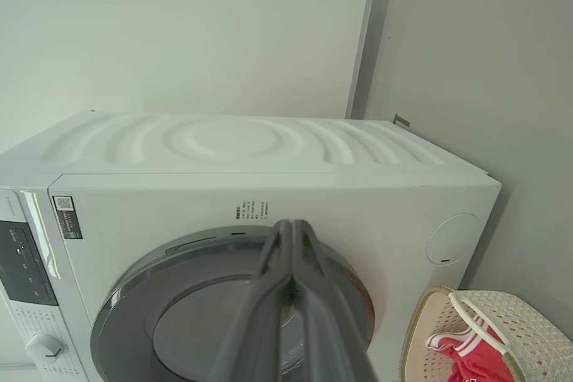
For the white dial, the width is five centimetres.
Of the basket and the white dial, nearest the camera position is the basket.
